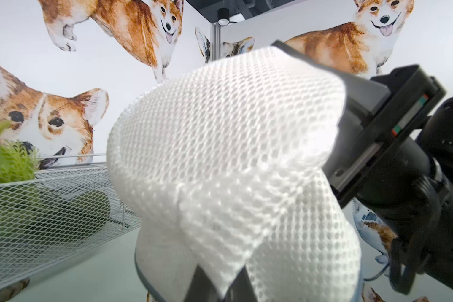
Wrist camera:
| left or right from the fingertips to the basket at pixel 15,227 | left |
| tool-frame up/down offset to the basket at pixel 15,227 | down by 9.8 centimeters |
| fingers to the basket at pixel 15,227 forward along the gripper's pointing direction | 8.9 centimeters |
